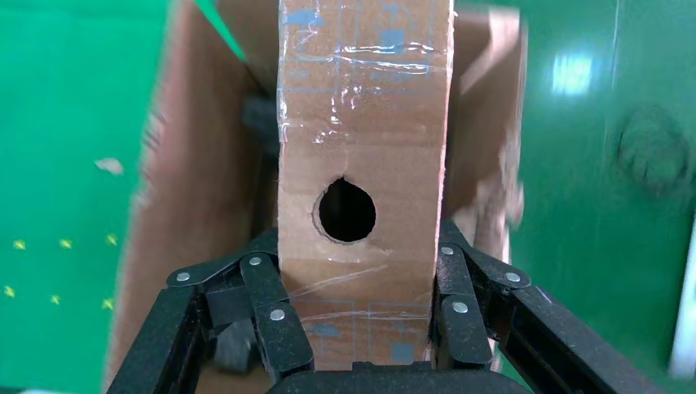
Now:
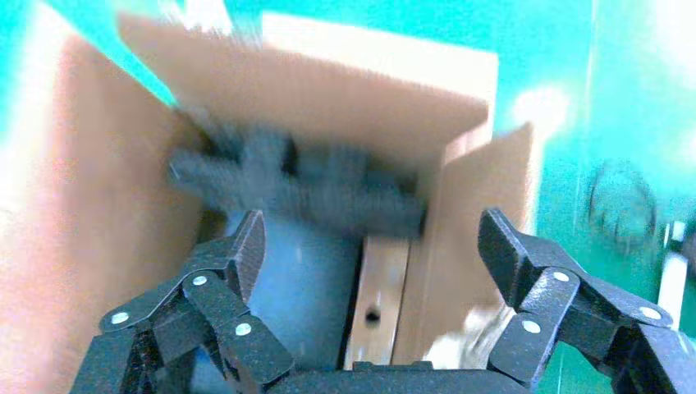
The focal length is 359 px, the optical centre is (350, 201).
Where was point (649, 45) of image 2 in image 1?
out of view
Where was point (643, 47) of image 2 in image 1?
out of view
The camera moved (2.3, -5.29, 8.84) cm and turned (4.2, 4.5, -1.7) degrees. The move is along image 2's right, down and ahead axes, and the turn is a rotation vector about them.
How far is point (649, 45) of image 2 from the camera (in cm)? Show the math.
Match in image 1: out of view, so can't triangulate
Depth by eye ≈ 49.5 cm
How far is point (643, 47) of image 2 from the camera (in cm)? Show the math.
Match in image 1: out of view, so can't triangulate
Depth by eye ≈ 49.5 cm
